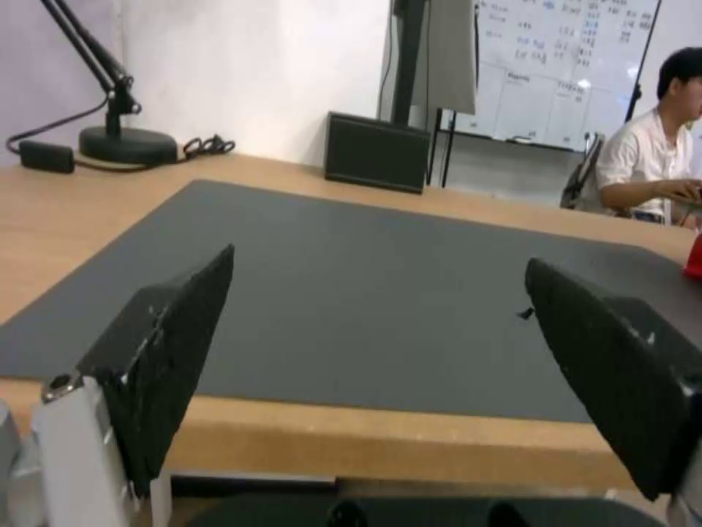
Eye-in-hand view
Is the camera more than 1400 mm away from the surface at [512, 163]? yes
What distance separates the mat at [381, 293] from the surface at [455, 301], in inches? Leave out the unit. 2.9
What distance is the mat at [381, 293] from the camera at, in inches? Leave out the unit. 13.2
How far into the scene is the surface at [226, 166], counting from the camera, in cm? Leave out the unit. 65.7
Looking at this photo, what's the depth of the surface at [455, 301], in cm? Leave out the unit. 34.5
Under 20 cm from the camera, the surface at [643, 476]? yes
